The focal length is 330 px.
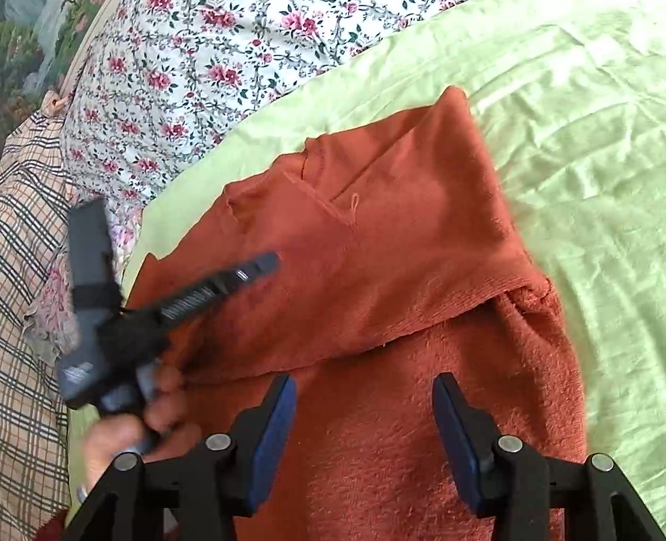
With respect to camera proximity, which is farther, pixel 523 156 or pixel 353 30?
pixel 353 30

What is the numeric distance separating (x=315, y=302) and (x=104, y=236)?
0.457ft

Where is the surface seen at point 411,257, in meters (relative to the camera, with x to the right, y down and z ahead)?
(0.045, -0.007, 0.185)

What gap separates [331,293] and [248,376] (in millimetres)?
82

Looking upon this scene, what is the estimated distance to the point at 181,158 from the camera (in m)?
0.571

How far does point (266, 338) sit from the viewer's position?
221mm

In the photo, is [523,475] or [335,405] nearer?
[523,475]

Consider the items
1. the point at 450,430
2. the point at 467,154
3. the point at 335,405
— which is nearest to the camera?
the point at 450,430

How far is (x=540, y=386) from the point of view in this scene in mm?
96

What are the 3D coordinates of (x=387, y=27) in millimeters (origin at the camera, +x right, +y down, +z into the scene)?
(64, -335, 355)

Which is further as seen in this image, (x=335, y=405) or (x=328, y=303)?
(x=328, y=303)

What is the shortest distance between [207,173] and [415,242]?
449 millimetres

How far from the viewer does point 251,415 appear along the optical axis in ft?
0.295

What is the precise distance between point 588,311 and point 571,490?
85 mm

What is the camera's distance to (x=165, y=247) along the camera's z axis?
532mm

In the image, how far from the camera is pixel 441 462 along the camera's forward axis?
4.46 inches

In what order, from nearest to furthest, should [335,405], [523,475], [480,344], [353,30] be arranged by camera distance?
1. [523,475]
2. [480,344]
3. [335,405]
4. [353,30]

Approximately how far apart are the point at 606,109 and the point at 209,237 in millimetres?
431

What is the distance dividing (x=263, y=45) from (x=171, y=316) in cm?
43.4

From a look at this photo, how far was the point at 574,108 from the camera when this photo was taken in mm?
166

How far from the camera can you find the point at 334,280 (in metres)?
0.218

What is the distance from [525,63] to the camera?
0.214 metres

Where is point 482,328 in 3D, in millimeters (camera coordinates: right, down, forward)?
(65, 25, 131)
